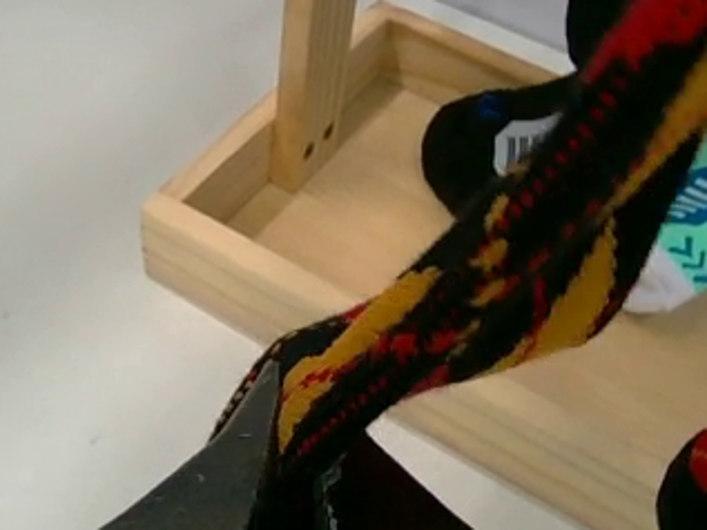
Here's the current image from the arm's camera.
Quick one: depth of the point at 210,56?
23.1in.
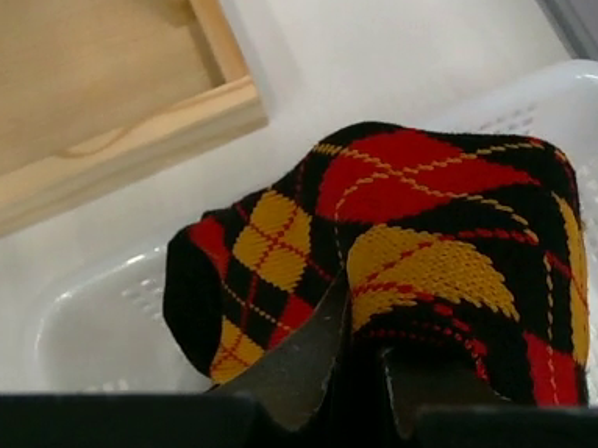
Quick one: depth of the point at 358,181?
5.2in.
